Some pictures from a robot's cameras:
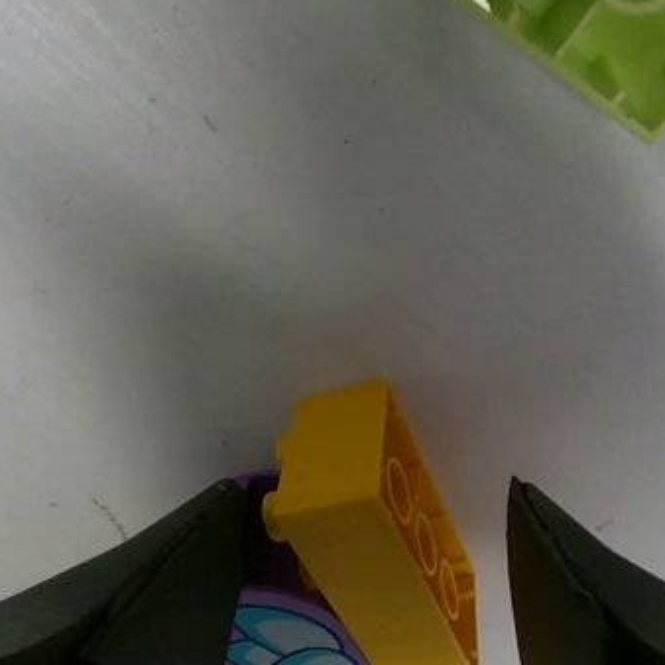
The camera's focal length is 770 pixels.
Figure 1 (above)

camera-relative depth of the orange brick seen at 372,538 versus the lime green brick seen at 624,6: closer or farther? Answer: farther
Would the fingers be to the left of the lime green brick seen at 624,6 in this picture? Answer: yes
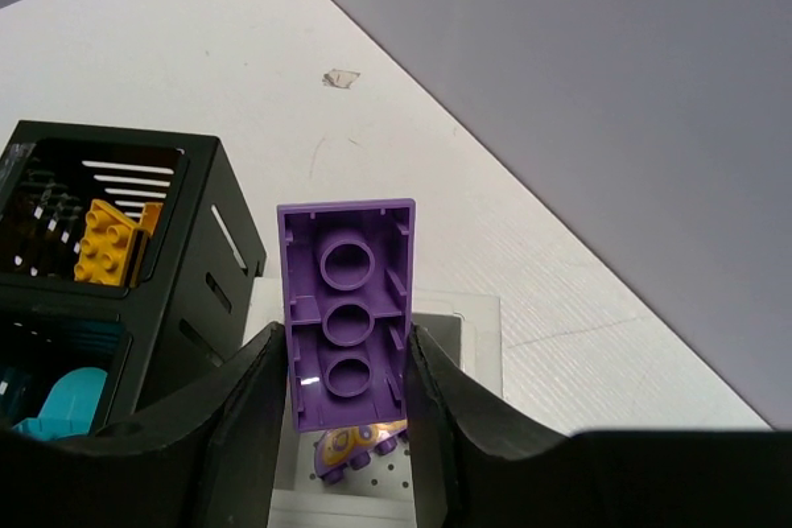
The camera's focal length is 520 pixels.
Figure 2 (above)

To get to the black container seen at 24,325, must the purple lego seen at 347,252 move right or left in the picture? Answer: left
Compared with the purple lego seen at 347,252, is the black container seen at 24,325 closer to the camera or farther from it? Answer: farther
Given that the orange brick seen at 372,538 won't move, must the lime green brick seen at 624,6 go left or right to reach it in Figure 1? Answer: left
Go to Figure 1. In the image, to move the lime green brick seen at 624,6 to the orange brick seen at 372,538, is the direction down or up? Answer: down
